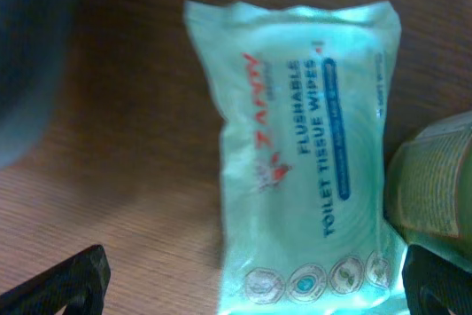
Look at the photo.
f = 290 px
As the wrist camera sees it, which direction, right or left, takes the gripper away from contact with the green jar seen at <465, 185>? left
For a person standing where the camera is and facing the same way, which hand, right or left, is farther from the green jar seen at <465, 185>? left
